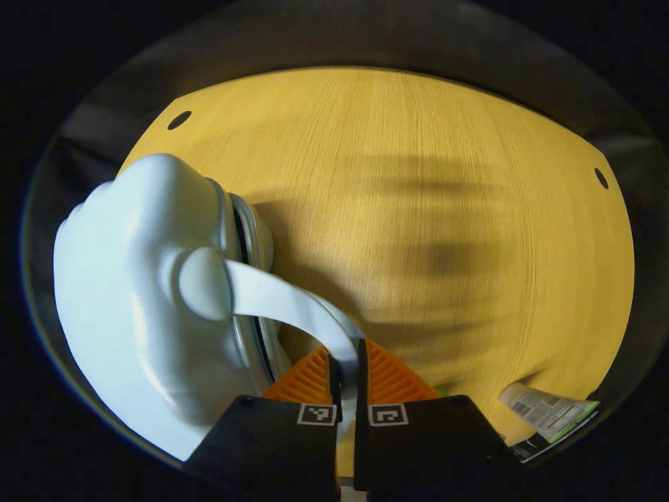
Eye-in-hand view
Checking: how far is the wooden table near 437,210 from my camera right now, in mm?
about 182 mm
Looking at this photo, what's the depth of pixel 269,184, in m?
about 0.204 m
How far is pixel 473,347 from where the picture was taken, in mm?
about 152 mm
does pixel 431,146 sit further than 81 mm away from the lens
yes
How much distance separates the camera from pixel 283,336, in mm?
about 180 mm
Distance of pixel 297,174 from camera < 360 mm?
yes
